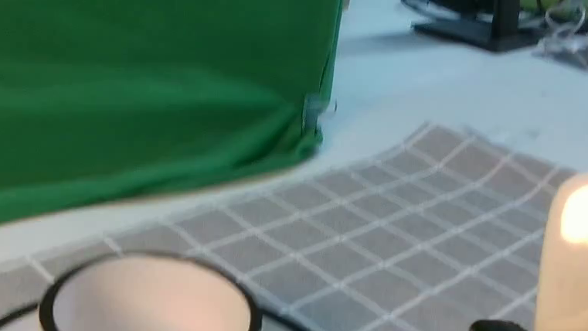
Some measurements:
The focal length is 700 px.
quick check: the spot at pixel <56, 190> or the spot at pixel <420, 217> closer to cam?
spot at pixel <56, 190>

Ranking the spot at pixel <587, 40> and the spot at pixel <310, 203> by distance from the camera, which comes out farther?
spot at pixel <587, 40>

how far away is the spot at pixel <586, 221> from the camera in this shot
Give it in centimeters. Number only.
9.7

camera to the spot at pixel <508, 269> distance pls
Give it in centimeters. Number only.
49.8

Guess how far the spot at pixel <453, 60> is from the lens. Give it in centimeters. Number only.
109.9

